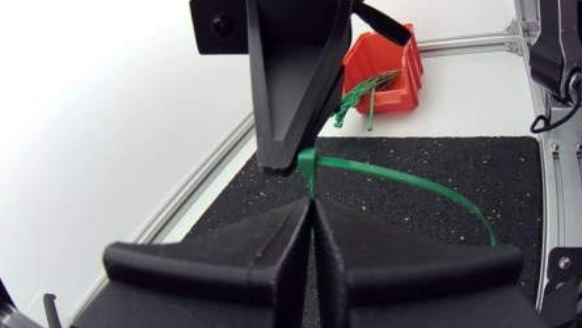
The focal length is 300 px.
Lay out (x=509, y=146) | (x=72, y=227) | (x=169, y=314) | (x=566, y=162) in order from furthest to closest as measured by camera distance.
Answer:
1. (x=72, y=227)
2. (x=509, y=146)
3. (x=566, y=162)
4. (x=169, y=314)

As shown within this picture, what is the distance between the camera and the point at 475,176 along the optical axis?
371mm

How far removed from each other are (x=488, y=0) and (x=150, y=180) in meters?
0.929

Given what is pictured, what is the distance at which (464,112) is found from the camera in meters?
0.493

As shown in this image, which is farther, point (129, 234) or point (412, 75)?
point (129, 234)

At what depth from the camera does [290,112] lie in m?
0.106

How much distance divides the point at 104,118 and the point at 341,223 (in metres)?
0.633

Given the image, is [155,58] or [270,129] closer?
[270,129]

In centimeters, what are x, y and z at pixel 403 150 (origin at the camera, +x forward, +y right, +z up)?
(48.7, 19.3, 2.1)

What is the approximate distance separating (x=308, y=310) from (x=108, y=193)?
0.482 meters

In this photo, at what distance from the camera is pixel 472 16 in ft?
1.923

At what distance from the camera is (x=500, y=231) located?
0.294 meters

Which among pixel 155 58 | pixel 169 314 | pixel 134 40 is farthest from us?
pixel 155 58

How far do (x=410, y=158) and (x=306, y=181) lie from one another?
19.1cm

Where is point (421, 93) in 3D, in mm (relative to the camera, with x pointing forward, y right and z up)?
(602, 290, 151)

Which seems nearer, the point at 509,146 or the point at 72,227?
the point at 509,146

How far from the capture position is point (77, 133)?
0.499m

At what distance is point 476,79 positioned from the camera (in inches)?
21.43

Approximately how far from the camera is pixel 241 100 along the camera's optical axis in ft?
2.714

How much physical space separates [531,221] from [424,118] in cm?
31.4

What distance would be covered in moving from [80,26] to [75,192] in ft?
1.128

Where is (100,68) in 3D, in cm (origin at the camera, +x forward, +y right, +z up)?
(51.9, -41.4, 18.6)

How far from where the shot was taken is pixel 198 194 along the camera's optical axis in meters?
0.685
